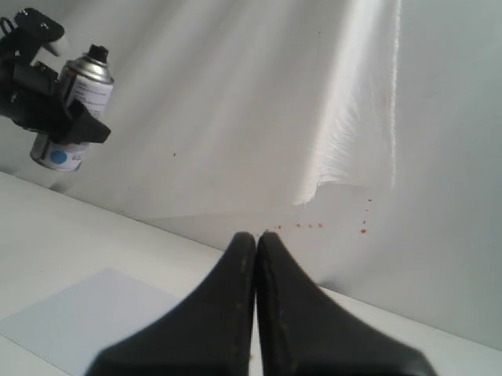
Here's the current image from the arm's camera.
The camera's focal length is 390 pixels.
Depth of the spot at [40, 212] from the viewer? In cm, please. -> About 88.0 centimetres.
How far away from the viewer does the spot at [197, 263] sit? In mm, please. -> About 782 millimetres.
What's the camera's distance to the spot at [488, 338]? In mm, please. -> About 675 millimetres.
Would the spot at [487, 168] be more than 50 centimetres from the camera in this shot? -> Yes.
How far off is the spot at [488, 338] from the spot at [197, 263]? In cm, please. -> About 54.1 centimetres.
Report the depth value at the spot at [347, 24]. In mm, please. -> About 640 millimetres.
